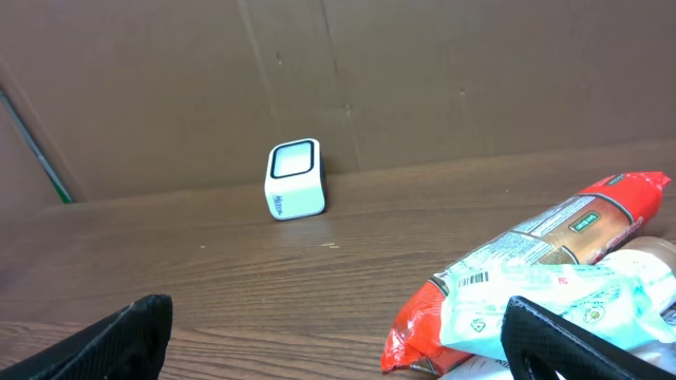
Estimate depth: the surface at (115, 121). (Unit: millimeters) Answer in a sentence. In camera coordinates, the surface at (115, 121) has a depth of 778 millimeters.
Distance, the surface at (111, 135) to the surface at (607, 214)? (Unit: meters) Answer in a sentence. Taking depth into account, the surface at (111, 135) and the surface at (607, 214) are 0.928 meters apart.
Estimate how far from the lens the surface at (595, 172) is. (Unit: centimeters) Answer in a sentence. From the lens, the surface at (595, 172) is about 46.1 centimeters away.
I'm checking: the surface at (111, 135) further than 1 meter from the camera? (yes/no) no
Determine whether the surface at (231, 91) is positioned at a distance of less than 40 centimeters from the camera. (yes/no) no
